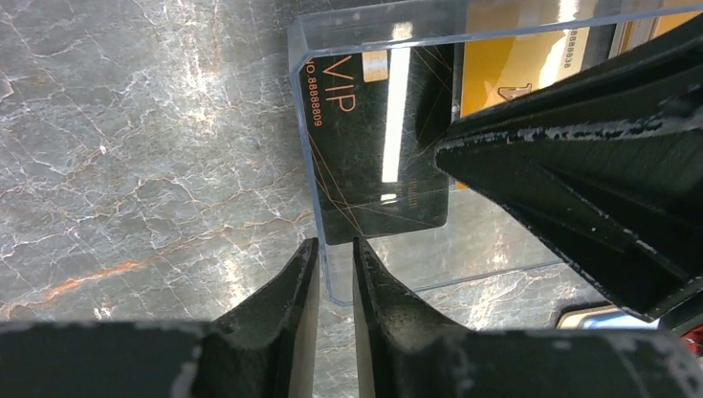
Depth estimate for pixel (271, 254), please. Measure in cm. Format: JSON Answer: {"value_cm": 21.9}
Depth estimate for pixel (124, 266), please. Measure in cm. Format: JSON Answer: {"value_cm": 20.7}
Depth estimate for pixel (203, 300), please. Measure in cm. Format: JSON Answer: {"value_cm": 22.8}
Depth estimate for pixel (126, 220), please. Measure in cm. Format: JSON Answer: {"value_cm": 19.3}
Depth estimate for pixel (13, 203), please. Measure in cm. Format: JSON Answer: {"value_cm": 17.9}
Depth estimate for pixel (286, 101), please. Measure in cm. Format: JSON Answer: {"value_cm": 17.5}
